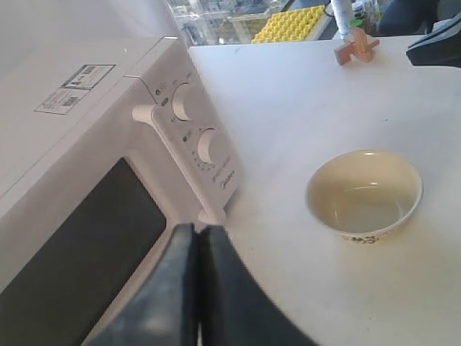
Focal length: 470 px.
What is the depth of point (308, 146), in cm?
69.2
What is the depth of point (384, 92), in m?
0.714
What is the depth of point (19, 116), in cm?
56.2
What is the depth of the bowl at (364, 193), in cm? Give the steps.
Actual size ~ 11.0 cm
Edges: (337, 232), (390, 152)
Apparent size = sqrt((390 - 337)**2 + (232 - 152)**2) = 96 px
Distance = focal length * actual size / apparent size = 470 * 11.0 / 96 = 53.9 cm
